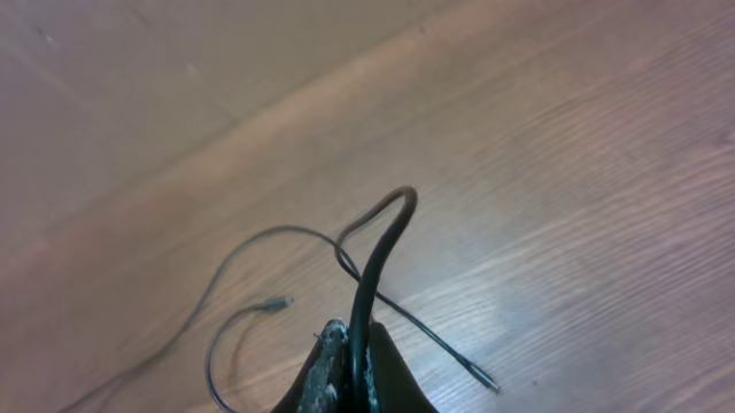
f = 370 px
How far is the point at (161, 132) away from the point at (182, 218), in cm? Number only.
13.7

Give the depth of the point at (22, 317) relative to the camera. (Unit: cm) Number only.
55.1

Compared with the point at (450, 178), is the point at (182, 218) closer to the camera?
no

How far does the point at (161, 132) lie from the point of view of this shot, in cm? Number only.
56.0

